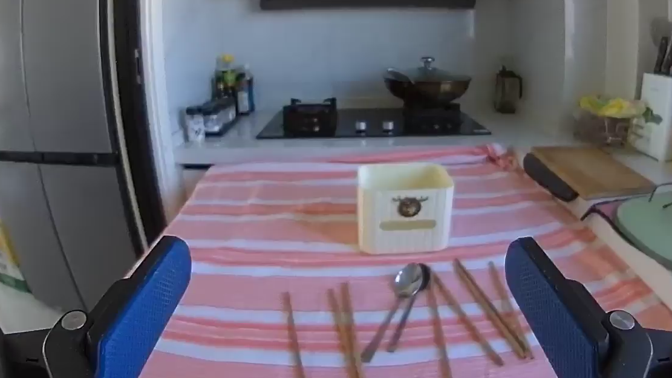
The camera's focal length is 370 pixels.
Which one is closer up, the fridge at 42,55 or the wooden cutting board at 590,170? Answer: The wooden cutting board.
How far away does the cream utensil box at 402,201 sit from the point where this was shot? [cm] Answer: 60.3 cm.
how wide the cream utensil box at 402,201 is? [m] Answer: 0.160 m.
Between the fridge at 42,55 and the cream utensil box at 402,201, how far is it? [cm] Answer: 123.0 cm.
